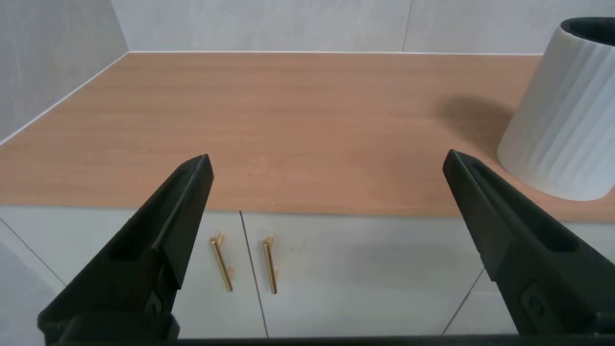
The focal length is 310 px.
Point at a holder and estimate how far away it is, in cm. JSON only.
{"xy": [567, 106], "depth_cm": 38.9}
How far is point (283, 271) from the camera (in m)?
0.589
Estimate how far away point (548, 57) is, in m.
0.403
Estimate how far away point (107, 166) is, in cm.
50.5
